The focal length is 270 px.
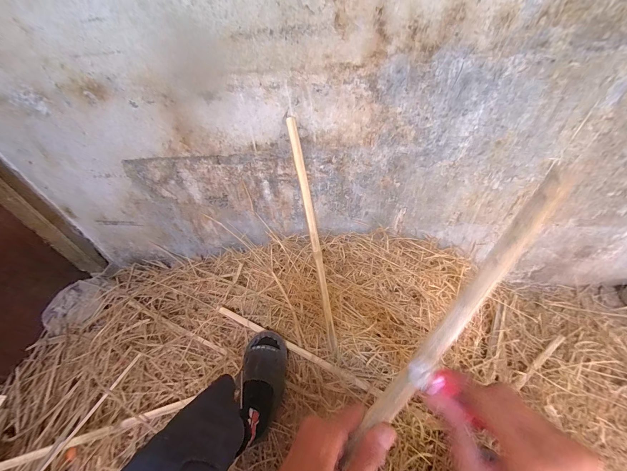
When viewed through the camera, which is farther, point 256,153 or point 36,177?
point 36,177

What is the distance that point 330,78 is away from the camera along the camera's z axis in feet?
1.939

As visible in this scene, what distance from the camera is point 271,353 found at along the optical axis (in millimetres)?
798

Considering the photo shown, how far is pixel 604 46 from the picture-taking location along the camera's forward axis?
1.640ft

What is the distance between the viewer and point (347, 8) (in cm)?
50.0

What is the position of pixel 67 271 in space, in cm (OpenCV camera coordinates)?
(-95.4, 13.8, 106.1)

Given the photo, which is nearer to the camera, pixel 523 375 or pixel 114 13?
pixel 114 13

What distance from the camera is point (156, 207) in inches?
36.38

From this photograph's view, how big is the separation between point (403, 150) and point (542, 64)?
0.295 m

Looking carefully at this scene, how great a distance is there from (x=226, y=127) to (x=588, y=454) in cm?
78.1

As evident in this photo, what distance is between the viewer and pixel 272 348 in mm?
812

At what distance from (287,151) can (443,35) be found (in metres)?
0.411

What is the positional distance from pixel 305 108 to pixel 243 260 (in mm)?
565

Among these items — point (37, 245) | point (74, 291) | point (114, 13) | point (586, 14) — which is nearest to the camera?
point (586, 14)

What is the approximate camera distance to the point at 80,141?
2.487 feet

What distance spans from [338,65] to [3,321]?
1.286m

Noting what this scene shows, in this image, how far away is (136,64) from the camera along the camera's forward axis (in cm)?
60.9

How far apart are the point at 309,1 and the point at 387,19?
147 millimetres

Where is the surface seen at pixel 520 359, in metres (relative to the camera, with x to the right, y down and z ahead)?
(0.606, 0.364, 0.802)

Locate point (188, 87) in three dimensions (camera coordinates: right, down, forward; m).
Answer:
(-0.288, -0.343, 0.633)

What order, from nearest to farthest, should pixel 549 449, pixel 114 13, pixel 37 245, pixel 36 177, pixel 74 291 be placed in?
pixel 549 449, pixel 114 13, pixel 36 177, pixel 37 245, pixel 74 291

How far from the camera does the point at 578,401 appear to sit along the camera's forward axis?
0.748 meters
